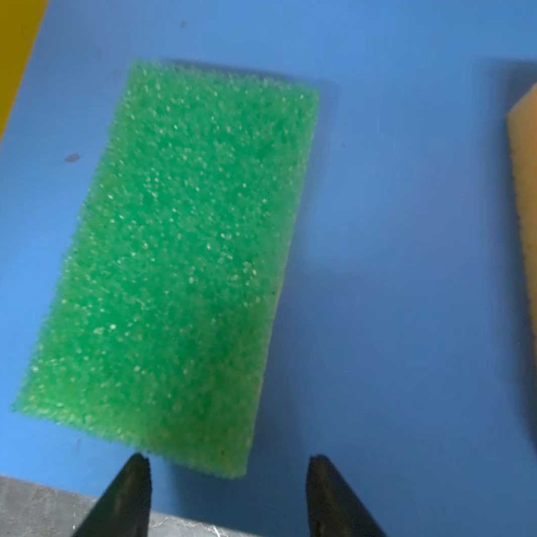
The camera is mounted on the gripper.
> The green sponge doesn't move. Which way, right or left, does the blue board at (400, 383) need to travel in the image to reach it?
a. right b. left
b.
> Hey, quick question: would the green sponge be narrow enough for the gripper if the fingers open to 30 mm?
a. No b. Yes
a.
